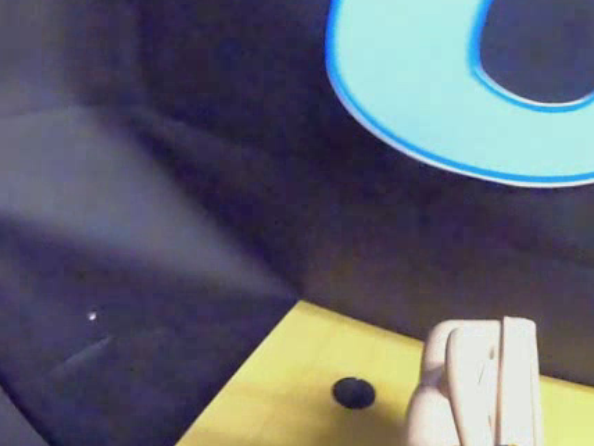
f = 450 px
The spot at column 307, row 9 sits 39 centimetres from the camera.
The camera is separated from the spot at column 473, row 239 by 45 centimetres.
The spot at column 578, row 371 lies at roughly 51 centimetres from the camera.
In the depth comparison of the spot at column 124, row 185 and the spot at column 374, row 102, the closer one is the spot at column 374, row 102.
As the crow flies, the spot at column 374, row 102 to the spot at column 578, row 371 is 49 centimetres.
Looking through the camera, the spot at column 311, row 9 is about 38 centimetres away.
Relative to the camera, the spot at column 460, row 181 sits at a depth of 41 centimetres.
